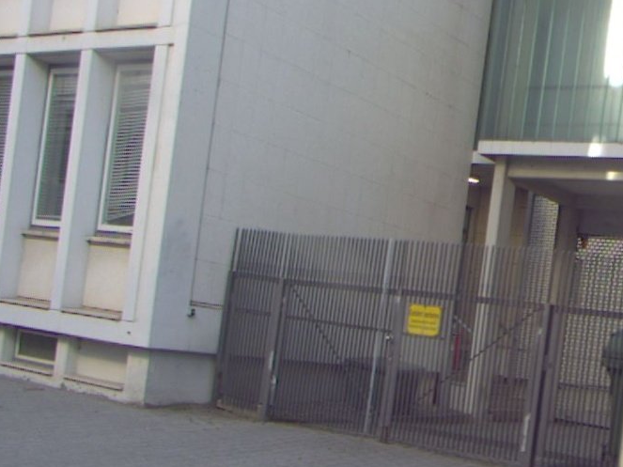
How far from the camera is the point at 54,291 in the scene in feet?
39.4

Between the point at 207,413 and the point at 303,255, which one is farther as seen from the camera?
the point at 303,255

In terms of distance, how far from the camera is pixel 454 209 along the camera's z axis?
1506cm

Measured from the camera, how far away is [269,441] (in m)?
9.52

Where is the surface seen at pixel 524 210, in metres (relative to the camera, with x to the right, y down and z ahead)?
(3.90, -0.47, 16.86)

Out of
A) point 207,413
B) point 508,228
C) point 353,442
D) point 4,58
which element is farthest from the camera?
point 508,228

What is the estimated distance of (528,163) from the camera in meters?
14.3

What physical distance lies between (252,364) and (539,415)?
4.21 meters

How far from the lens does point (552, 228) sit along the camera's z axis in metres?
17.6

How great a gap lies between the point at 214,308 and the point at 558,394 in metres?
4.62

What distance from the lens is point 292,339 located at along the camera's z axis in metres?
12.4

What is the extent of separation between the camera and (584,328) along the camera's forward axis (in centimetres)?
832

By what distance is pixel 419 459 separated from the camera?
29.5ft

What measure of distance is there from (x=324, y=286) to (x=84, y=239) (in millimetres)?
2977

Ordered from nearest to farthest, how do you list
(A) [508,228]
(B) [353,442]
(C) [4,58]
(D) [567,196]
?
(B) [353,442], (C) [4,58], (A) [508,228], (D) [567,196]

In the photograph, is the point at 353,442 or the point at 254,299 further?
the point at 254,299

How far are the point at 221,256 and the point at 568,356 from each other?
187 inches

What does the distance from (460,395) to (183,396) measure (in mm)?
5308

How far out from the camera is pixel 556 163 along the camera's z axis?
46.0ft

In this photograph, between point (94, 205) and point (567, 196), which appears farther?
point (567, 196)

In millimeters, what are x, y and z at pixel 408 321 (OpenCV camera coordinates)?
(987, 861, 9545)

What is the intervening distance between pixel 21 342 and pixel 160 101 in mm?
3811

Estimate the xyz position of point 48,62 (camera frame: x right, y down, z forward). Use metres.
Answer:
(-3.14, -1.99, 13.06)
